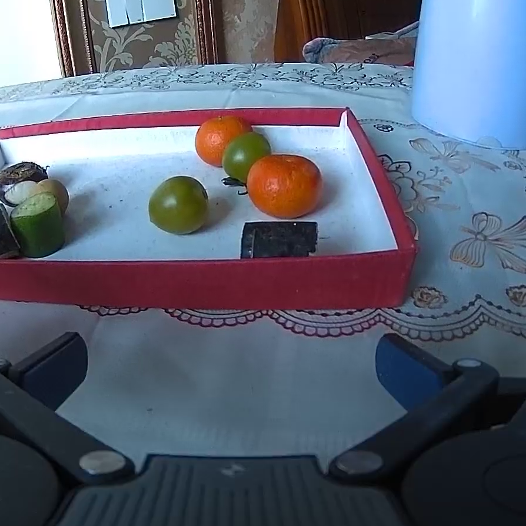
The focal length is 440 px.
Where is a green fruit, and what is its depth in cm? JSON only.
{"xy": [180, 200], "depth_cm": 23.8}
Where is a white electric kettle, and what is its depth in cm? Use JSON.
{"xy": [487, 73], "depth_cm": 32.7}
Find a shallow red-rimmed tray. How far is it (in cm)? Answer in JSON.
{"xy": [150, 142], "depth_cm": 35.4}
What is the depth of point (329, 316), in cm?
19.5
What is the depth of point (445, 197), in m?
0.273
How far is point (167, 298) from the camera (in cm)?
19.8
